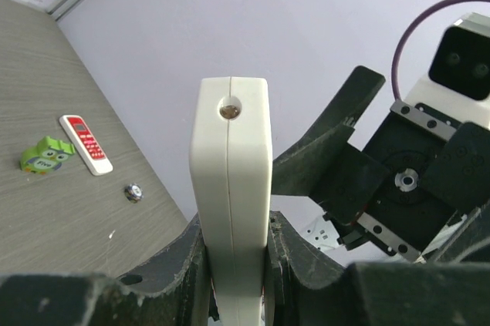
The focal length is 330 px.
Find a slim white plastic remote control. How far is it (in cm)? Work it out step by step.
Position in the image: (72, 122)
Opposite edges: (67, 114), (105, 173)
Size in the image = sqrt((105 - 67)**2 + (173 - 114)**2) = 70 px
Physical size ~ 13.6 cm
Distance = focal length * physical size / size in the image = 330 * 13.6 / 70 = 64.1 cm
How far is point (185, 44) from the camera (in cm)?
84.2
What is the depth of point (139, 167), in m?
0.81
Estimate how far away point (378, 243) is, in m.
0.23
